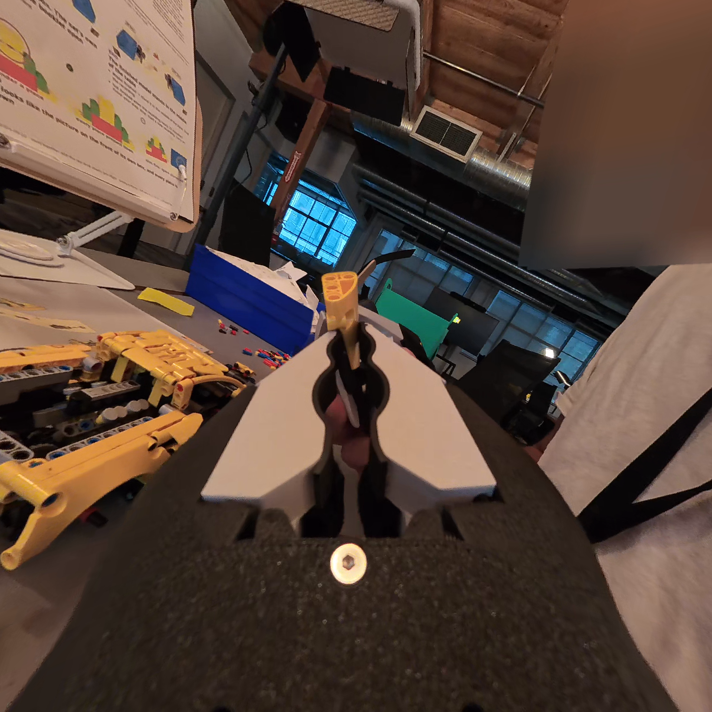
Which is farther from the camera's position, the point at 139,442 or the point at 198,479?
the point at 139,442

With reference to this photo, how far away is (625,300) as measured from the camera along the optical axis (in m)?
4.47

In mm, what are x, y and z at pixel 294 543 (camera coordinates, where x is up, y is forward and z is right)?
(-33, 52, -11)

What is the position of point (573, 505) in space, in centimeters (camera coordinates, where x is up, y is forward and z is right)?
(-11.7, 23.4, 17.1)

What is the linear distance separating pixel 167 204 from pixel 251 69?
5.62 metres

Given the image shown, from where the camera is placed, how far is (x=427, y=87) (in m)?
3.37

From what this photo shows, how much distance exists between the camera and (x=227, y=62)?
13.023 ft

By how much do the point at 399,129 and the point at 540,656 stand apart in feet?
13.47

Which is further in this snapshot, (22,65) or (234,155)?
(234,155)

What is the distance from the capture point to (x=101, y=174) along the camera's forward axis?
0.36 metres

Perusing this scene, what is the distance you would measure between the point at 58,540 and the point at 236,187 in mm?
1507

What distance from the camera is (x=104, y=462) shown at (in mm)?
137

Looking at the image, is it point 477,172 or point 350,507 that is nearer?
point 350,507

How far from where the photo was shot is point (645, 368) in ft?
0.79

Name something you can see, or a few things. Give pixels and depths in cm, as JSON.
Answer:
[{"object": "half-built yellow car", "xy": [96, 404], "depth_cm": 18.2}]

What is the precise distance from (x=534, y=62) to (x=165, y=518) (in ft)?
13.49

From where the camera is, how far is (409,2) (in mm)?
542

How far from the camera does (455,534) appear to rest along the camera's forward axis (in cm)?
5.9
